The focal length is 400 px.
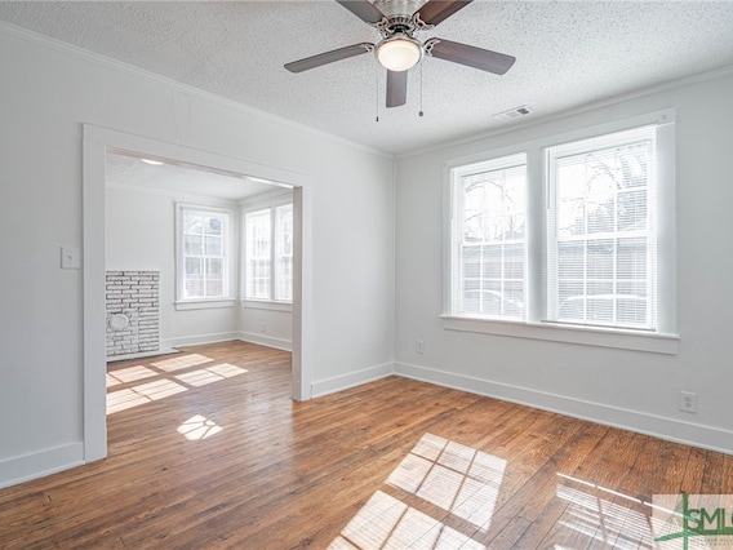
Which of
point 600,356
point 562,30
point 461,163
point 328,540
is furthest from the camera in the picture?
point 461,163

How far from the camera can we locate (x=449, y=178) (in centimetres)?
434

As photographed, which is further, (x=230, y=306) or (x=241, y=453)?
(x=230, y=306)

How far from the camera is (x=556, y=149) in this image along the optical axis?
3.58 metres

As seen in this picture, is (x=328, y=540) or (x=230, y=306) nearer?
(x=328, y=540)

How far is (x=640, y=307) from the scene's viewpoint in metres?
3.13

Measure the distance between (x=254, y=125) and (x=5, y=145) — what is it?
1709 millimetres

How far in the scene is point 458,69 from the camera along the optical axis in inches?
110

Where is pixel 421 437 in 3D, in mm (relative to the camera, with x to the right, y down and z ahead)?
(422, 1241, 3044)

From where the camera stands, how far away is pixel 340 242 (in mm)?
4293

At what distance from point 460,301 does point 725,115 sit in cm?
258

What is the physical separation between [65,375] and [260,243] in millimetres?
4615

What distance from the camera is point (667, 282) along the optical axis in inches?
117

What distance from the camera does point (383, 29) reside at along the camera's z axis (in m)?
2.01

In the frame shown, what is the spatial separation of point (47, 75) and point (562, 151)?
3.90 metres

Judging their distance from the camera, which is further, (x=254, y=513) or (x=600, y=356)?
(x=600, y=356)

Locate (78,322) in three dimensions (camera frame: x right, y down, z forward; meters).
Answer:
(-1.87, 0.31, 2.61)

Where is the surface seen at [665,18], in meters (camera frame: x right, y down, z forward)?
(1.69, -1.45, 2.22)

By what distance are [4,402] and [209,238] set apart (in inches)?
197

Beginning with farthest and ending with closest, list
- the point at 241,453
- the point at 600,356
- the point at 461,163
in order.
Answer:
the point at 461,163, the point at 600,356, the point at 241,453

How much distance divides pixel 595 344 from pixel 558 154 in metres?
1.71

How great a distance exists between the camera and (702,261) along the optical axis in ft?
9.31

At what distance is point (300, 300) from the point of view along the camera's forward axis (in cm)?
394
